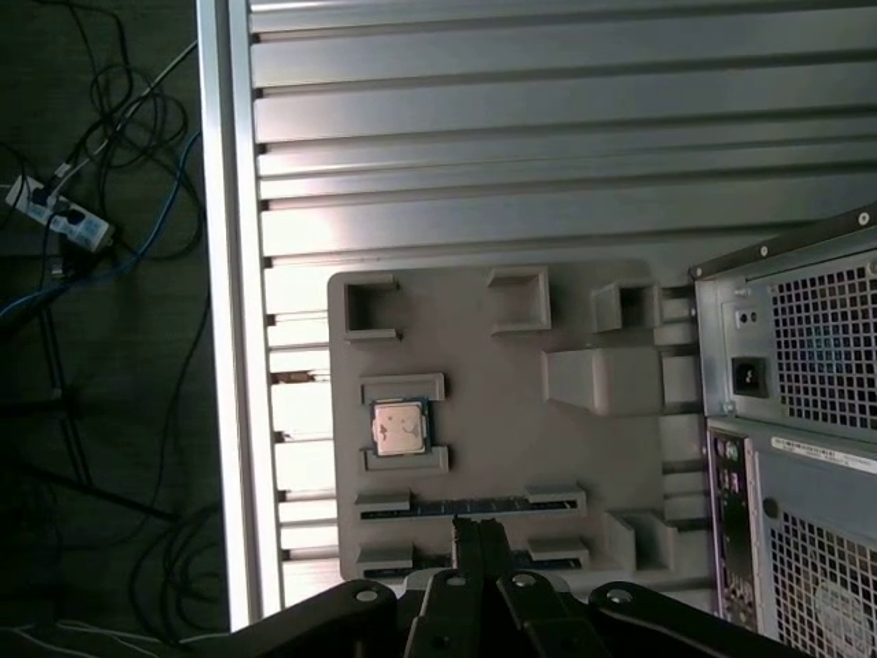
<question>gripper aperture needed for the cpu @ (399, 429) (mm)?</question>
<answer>35 millimetres</answer>
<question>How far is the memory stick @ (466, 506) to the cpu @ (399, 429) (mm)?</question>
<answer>67 millimetres</answer>
